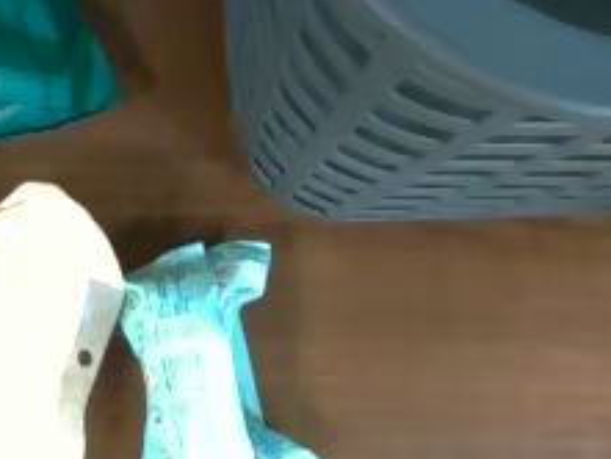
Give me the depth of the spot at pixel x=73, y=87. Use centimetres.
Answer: 40.3 cm
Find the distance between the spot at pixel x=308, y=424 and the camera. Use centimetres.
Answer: 42.7 cm
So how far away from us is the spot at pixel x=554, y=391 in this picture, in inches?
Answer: 18.2 in
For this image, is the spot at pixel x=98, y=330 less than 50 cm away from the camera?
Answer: Yes
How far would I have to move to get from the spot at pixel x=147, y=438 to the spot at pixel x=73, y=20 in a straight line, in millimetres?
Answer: 198 mm
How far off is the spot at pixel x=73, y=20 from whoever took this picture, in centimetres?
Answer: 41.9 cm
